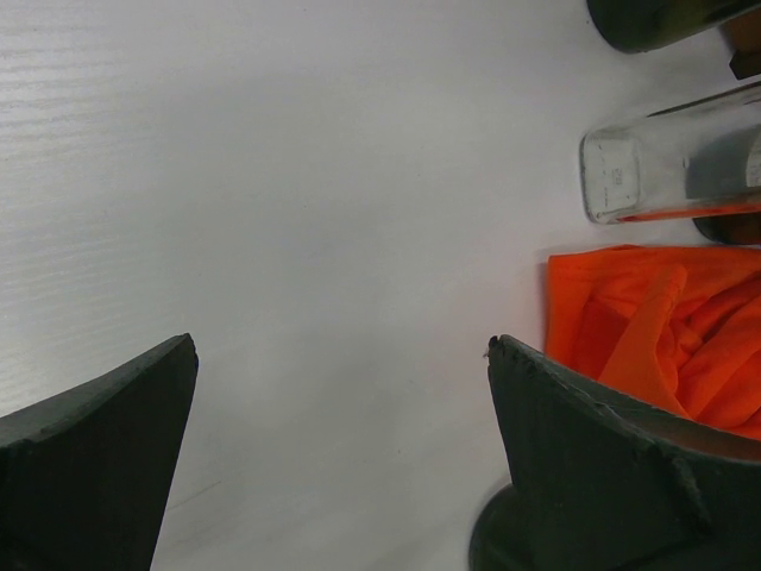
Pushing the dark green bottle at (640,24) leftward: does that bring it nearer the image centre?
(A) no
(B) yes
B
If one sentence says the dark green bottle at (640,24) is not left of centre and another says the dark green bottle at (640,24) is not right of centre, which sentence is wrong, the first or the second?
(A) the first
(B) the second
B
